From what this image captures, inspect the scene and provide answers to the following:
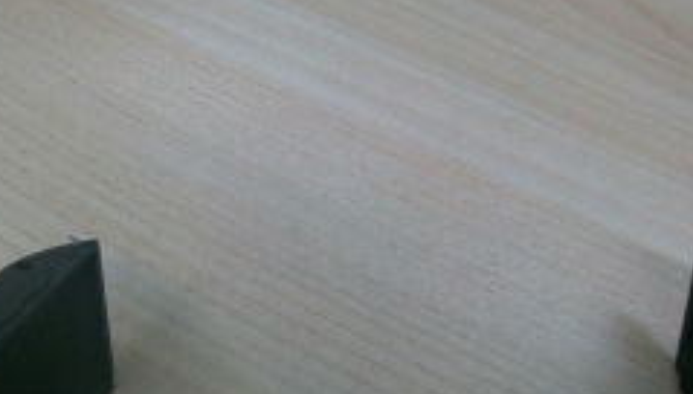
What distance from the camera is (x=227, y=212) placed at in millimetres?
114

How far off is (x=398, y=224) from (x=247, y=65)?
47 millimetres

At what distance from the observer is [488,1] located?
5.50 inches

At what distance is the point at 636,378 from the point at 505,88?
60mm

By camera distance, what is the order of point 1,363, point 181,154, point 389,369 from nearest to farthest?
point 1,363 → point 389,369 → point 181,154

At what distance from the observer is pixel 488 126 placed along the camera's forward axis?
12.3cm

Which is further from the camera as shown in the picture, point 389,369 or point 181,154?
point 181,154

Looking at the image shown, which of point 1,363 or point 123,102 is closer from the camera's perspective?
point 1,363

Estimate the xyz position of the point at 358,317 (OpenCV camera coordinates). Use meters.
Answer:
(0.002, 0.020, 0.104)

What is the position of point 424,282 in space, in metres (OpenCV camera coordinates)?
(0.013, 0.015, 0.107)

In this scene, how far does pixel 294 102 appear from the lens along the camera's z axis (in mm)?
126

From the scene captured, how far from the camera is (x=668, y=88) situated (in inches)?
5.05

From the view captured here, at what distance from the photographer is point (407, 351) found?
0.331ft

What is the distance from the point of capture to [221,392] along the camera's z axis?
0.097 meters

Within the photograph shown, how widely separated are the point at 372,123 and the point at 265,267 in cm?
3.6

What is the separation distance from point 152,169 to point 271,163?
22 mm

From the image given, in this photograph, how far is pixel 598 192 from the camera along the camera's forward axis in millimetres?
116

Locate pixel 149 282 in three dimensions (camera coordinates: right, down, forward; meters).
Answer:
(-0.034, 0.015, 0.107)

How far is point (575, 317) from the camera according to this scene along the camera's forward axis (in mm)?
104

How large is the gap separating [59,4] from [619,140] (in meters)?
0.121

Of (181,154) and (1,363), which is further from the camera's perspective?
(181,154)

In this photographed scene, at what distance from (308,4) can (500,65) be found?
4.3 cm

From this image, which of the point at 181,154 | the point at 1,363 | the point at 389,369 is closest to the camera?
the point at 1,363
